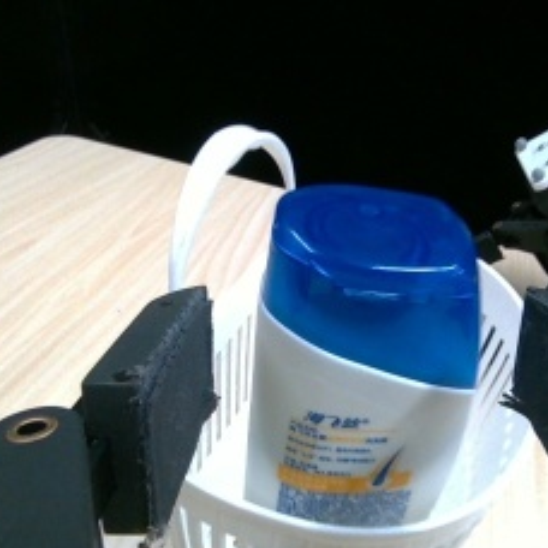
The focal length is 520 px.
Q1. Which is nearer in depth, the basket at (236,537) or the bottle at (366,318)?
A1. bottle

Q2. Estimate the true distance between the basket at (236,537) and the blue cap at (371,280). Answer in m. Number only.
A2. 0.08

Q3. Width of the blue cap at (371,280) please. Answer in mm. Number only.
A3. 43

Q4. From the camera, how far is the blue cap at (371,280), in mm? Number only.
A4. 99

